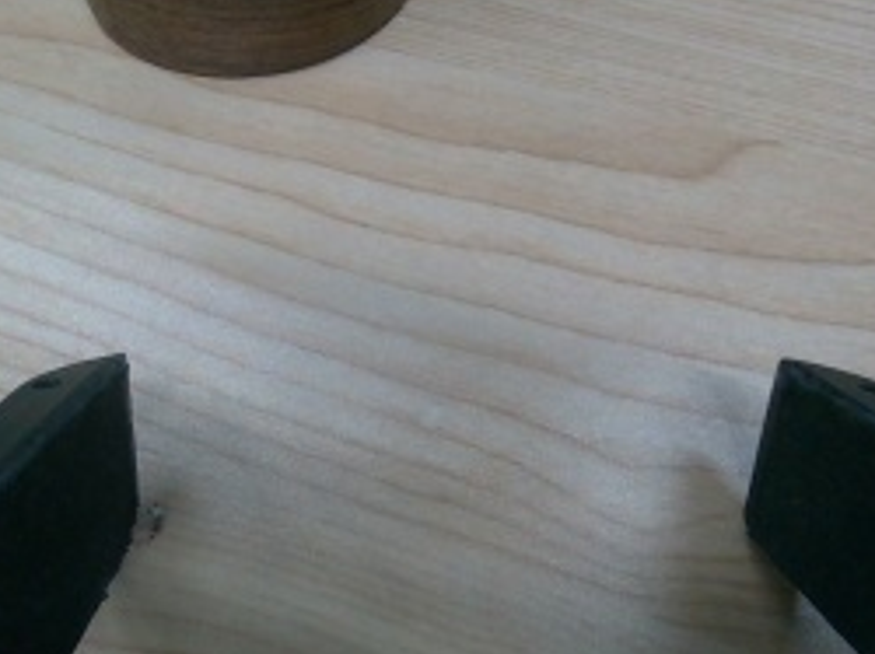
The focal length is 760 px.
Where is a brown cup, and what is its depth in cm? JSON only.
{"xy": [215, 8], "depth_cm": 12.6}
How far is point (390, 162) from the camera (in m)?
0.130
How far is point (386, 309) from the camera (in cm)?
11.6
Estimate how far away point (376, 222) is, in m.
0.124
